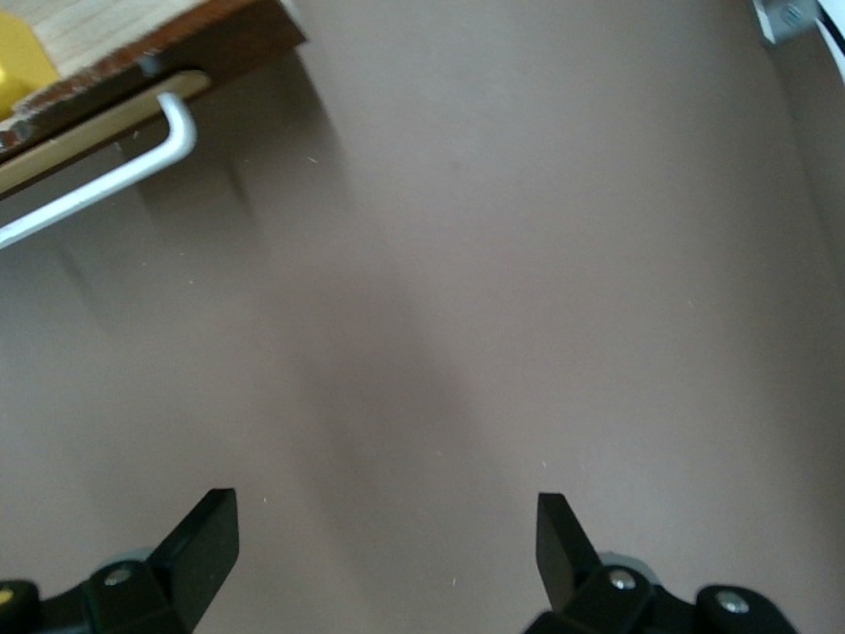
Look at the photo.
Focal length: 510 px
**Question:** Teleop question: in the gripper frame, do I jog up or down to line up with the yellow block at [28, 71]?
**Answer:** Shift up.

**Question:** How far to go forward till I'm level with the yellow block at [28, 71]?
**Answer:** 0.138 m in the pointing direction.

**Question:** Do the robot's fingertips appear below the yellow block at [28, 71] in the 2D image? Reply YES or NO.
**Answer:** YES.

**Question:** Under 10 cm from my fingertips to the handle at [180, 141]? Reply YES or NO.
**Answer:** NO

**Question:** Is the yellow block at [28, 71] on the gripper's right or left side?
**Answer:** Left for the yellow block at [28, 71].

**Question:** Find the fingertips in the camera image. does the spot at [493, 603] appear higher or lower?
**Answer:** In the camera image, the spot at [493, 603] appears lower than the fingertips.

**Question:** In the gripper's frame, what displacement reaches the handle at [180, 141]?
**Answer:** It's 0.126 m left, 0.144 m up and 0.140 m forward.

